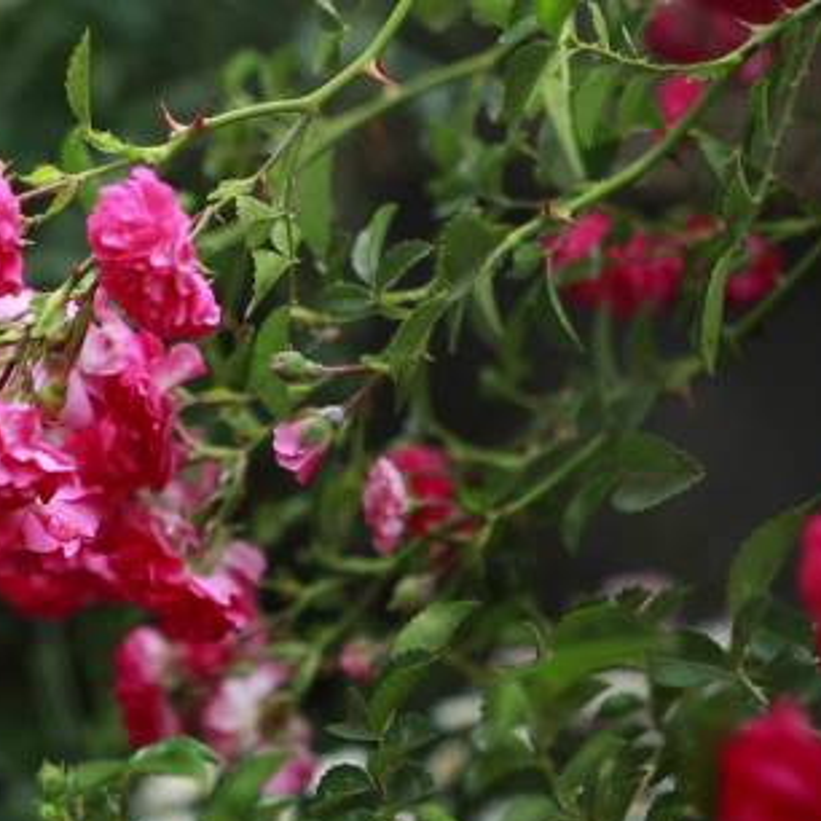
[request] Estimate how far from the lens the green leaf @ (562, 111) is. Answer in centimeters. Just the number.
[reply] 64.6
[request] Estimate how far from the lens the flower cluster @ (63, 444) is. Answer in centimeters. Just the number.
[reply] 58.4
[request] Estimate how far from the lens the spot at (570, 156) is. Answer in centimeters. Just the number.
[reply] 64.0
[request] Estimate how far from the lens the pink rose @ (127, 406) is. Answer in centimeters. Just the number.
[reply] 58.4
